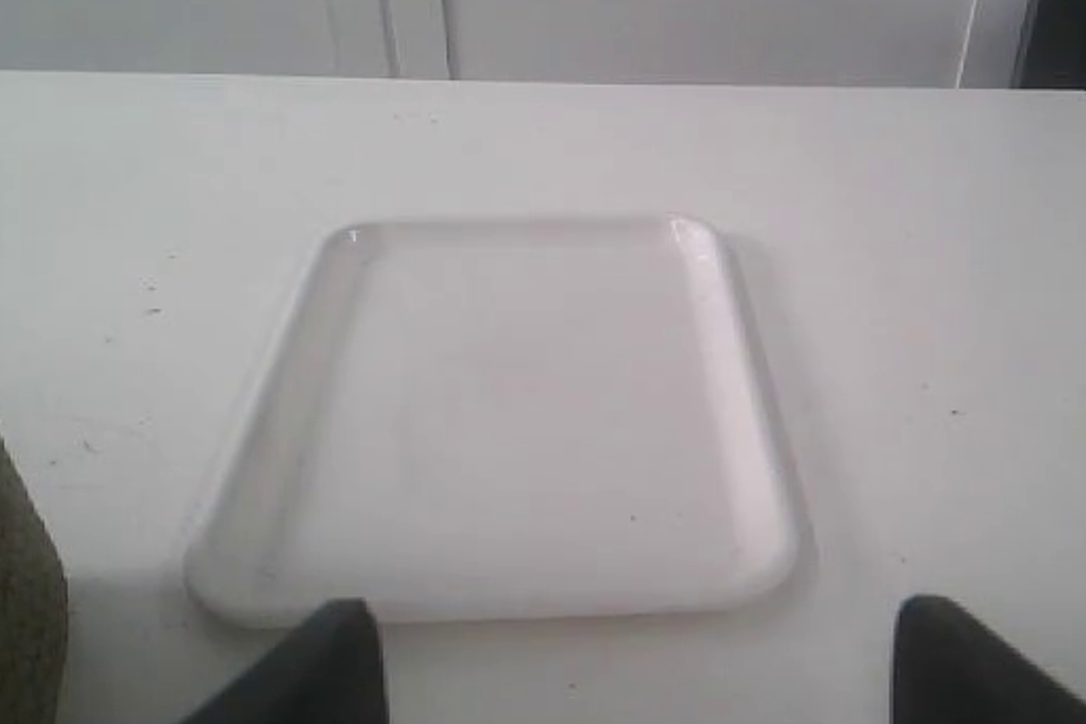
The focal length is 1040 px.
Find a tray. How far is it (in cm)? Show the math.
Location: (509, 420)
Opposite edges: (245, 428), (768, 411)
Apparent span = sqrt((768 - 245)^2 + (428 - 411)^2) = 523 px
Physical span: about 19.5 cm
Distance = focal length * physical span / apparent span = 1040 * 19.5 / 523 = 38.8 cm
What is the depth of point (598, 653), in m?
0.31
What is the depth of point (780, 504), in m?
0.36
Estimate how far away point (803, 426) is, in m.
0.40
